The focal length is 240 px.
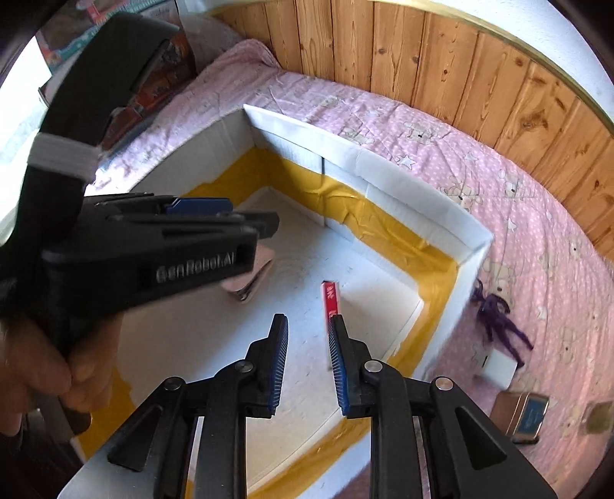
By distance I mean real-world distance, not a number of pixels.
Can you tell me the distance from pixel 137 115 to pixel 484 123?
83.3 cm

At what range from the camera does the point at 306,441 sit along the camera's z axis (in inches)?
6.58

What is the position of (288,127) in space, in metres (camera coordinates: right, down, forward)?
(-0.014, -0.104, 0.165)

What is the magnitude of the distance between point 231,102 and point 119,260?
504 mm

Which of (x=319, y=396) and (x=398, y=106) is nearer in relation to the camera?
(x=319, y=396)

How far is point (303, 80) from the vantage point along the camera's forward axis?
0.418 metres

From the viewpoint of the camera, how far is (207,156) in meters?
0.187

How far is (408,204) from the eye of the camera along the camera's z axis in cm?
13.9

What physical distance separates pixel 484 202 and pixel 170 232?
35.3cm

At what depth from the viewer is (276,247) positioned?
0.817 feet

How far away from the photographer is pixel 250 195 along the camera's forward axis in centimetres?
26.7

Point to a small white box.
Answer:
(499, 367)

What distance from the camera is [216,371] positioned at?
7.86 inches

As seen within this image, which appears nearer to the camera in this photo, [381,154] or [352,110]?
[381,154]

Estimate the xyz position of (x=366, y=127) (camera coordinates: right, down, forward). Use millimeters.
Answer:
(96, -212, 328)

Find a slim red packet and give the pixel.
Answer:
(330, 299)

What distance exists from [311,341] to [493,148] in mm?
454

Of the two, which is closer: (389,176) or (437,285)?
(389,176)

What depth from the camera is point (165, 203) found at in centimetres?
13.4

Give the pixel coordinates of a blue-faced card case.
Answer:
(528, 417)
